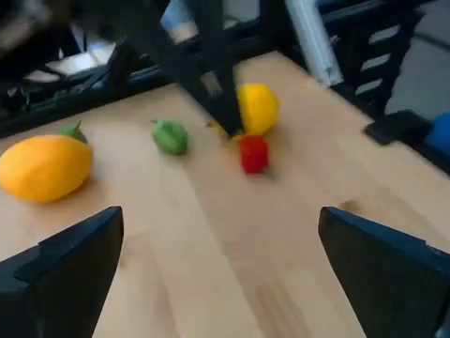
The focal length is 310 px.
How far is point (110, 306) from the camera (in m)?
0.204
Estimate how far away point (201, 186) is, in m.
0.266
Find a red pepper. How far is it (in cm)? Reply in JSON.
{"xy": [252, 144], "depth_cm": 26.2}
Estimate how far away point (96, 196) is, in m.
0.276
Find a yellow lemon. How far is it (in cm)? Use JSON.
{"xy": [46, 164], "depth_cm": 24.8}
